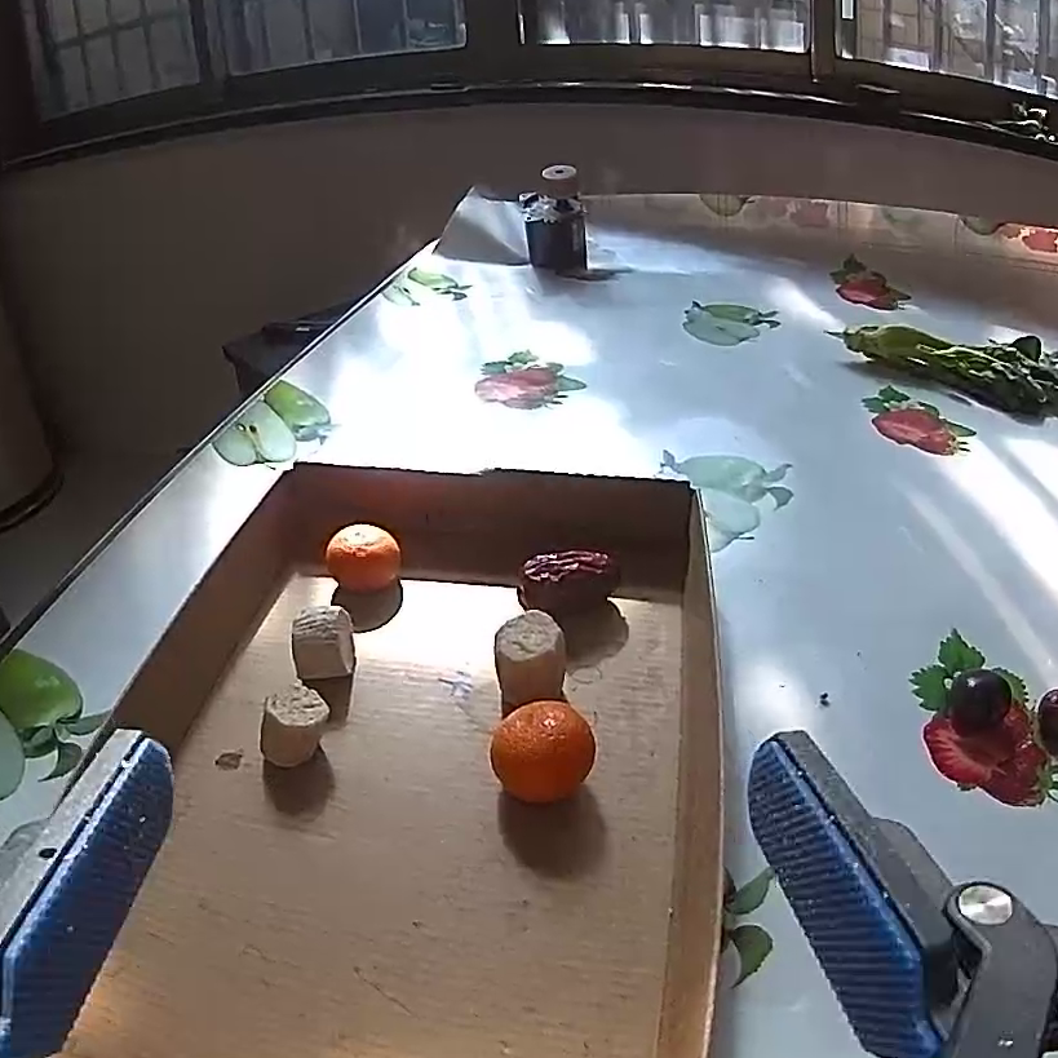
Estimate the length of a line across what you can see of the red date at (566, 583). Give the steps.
Physical size ~ 4.4 cm
Opposite edges: (518, 588), (620, 579)
Size in pixels = sqrt((620 - 518)**2 + (588 - 579)**2) = 102 px
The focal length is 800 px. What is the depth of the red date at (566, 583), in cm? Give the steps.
Distance from the camera = focal length * physical size / size in pixels = 800 * 4.4 / 102 = 34.5 cm
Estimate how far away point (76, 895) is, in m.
0.079
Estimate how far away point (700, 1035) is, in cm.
16.2
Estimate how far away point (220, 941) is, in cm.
22.5
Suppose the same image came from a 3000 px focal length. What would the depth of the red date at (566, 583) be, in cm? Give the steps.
Distance from the camera = focal length * physical size / size in pixels = 3000 * 4.4 / 102 = 129.4 cm
